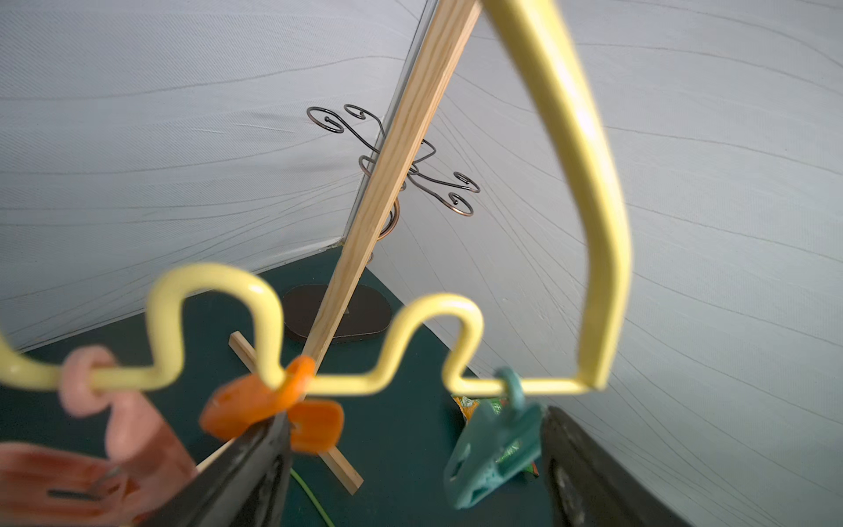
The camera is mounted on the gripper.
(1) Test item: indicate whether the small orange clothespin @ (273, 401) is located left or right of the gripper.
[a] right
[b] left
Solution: b
